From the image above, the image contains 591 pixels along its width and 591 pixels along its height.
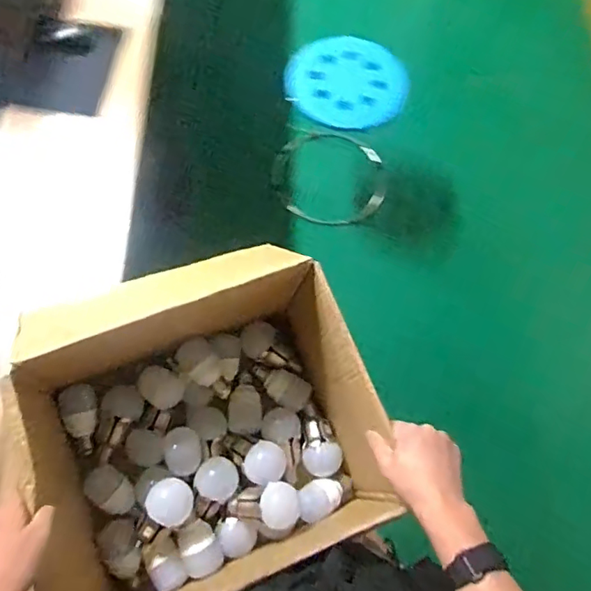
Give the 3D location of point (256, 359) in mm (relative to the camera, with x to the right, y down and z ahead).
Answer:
(-60, 100, 832)

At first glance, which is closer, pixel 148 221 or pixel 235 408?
pixel 235 408

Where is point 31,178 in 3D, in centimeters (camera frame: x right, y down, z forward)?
(-50.8, -22.6, 103.3)

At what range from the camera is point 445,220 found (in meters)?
2.075

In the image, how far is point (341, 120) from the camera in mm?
1595

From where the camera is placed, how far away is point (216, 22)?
72.12 inches

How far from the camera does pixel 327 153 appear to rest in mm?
1932

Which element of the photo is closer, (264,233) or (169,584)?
(169,584)

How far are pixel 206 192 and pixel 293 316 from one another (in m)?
1.331

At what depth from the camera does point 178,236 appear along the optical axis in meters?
2.071

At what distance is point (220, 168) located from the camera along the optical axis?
6.722ft

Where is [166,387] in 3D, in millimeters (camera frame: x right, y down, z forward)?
(-186, 133, 777)

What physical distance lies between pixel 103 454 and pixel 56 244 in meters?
0.467

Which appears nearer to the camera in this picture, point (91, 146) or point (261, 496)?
point (261, 496)

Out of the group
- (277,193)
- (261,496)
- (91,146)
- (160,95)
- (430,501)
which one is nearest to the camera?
(430,501)

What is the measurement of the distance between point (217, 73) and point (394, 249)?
2.944 feet

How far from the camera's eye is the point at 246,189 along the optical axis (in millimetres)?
2090

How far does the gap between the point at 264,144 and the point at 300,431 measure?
1443mm

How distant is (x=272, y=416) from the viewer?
81.5 cm

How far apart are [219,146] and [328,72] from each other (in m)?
0.596

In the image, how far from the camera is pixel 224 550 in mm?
725

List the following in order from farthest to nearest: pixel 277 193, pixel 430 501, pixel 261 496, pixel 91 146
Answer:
1. pixel 277 193
2. pixel 91 146
3. pixel 261 496
4. pixel 430 501

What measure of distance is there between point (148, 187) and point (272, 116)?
52.6cm
